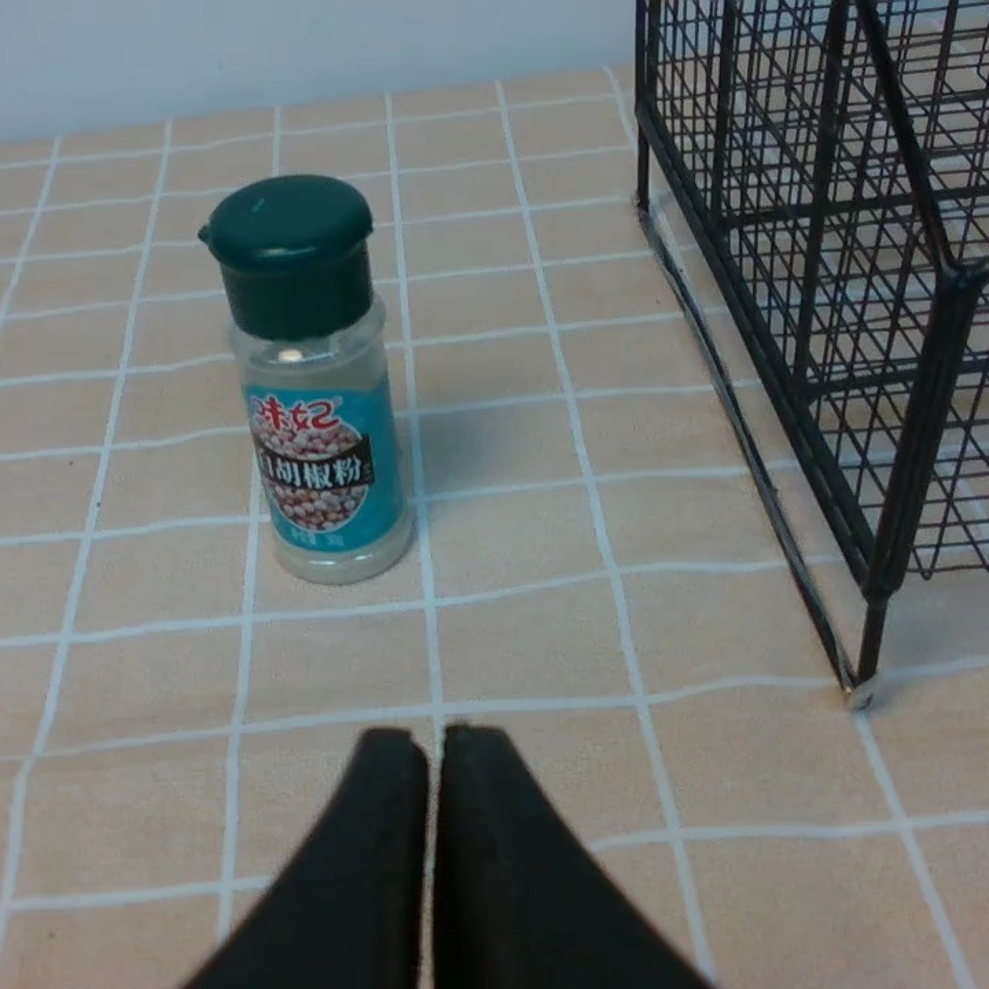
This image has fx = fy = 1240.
Width across the shaker, please.
Answer: My estimate is 1.4 inches.
Report the depth value at the shaker.
Answer: Depth: 11.2 inches.
What size is the shaker along its longest edge?
Answer: It comes to about 4.2 inches.
